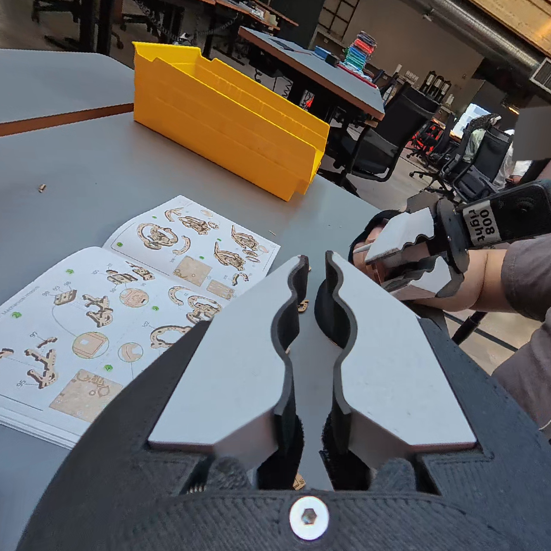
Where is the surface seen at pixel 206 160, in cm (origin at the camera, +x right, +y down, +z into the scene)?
(-10.3, -18.1, 55.2)

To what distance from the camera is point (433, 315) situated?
0.454 metres

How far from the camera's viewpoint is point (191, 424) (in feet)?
0.229

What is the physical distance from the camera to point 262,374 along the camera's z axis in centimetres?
7.9

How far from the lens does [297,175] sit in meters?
0.525

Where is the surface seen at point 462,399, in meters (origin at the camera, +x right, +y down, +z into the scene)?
(0.041, 0.027, 0.067)

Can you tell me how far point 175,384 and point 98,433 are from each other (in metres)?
0.016

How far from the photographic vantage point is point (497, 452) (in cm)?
5.6

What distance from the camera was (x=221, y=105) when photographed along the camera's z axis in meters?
0.497

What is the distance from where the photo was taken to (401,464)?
0.056 meters

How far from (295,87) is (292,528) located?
1855mm

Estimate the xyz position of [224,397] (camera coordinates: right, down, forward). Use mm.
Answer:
(-11, 27, 75)

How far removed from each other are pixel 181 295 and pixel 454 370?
0.253 metres

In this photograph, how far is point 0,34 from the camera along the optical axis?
2.574 m

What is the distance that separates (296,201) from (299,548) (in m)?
0.564

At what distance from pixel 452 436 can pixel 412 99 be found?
247.9 cm

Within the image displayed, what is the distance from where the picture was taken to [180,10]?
3.529 metres

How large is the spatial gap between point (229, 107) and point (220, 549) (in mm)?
528
